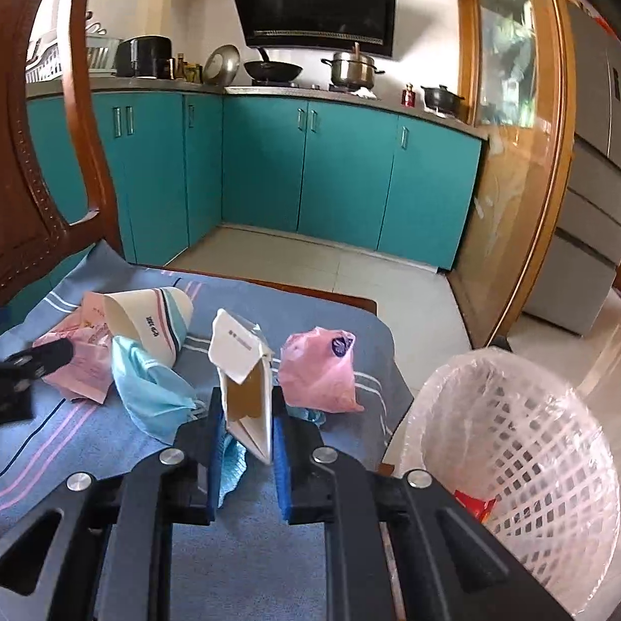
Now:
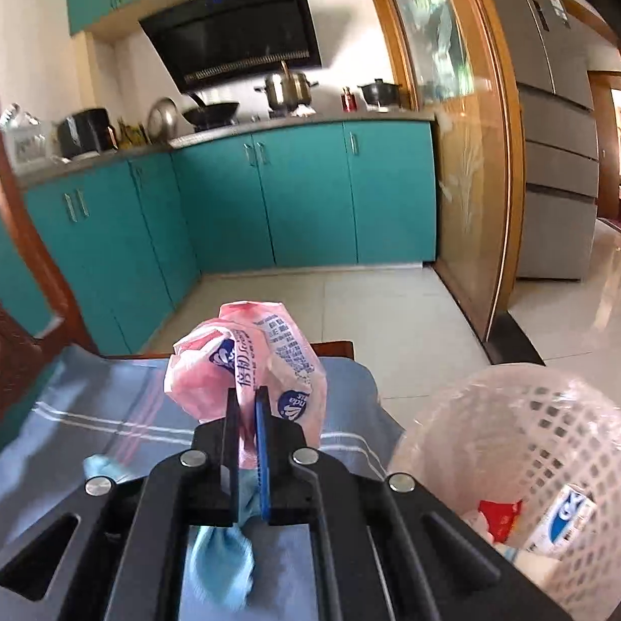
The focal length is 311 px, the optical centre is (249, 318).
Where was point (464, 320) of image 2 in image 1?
[465, 334]
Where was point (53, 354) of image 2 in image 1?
[81, 245]
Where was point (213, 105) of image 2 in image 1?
[278, 63]
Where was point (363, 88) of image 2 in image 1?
[426, 90]
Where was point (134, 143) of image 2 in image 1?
[189, 80]
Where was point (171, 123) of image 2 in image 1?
[230, 70]
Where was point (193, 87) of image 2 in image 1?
[260, 43]
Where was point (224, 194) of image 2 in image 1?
[265, 149]
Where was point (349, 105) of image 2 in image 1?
[408, 101]
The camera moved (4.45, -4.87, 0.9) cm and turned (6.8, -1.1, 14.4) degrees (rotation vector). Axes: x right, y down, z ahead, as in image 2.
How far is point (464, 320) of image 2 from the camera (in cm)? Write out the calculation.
Match in image 1: (465, 334)
Lens distortion: too large to triangulate
Depth by eye: about 102.5 cm
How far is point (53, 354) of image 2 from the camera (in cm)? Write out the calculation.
Match in image 1: (81, 245)
Lens distortion: too large to triangulate
Depth by eye: about 39.2 cm
